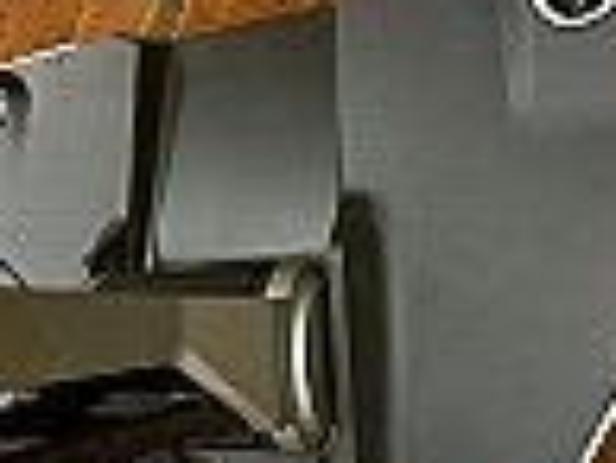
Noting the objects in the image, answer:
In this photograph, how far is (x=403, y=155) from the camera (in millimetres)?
418

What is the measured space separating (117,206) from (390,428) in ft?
0.972

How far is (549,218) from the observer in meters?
0.383

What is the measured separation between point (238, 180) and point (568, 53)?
0.898ft

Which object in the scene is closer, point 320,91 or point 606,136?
point 606,136

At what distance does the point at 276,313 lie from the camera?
347 mm

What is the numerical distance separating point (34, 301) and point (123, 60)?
0.387 metres

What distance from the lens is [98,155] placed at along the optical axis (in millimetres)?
521

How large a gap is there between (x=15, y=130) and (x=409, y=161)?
0.385 m

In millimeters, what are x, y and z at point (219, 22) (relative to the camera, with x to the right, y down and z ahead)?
(-115, -272, 753)

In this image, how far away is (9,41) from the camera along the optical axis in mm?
883

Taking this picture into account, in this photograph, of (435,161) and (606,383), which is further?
(435,161)

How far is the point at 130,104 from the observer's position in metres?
0.521

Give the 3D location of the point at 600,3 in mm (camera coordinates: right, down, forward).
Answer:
(200, -156, 395)

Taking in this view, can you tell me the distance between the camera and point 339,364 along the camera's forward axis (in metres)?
0.381

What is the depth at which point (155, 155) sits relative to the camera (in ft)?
1.736

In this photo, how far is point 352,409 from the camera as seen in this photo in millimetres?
378

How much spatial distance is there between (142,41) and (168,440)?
0.388 m

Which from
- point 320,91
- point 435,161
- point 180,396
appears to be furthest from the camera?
point 320,91

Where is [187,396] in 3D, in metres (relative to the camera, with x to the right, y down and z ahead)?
(-0.061, 0.084, 0.290)

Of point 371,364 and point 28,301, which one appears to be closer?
point 28,301

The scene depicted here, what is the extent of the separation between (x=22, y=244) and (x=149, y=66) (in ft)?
0.667

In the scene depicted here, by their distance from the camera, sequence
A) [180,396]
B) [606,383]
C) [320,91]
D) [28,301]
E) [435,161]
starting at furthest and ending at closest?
[320,91]
[435,161]
[606,383]
[180,396]
[28,301]
